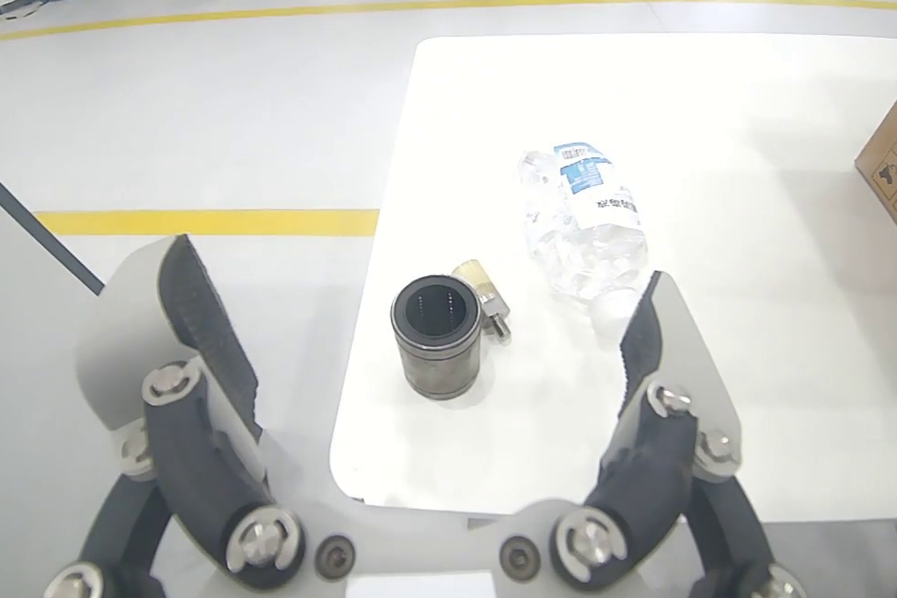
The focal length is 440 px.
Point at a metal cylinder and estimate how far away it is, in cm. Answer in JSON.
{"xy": [439, 343], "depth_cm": 23.6}
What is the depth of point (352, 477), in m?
0.257
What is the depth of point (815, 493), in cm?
23.6
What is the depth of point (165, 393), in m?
0.080
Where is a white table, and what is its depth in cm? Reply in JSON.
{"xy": [706, 87], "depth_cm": 50.7}
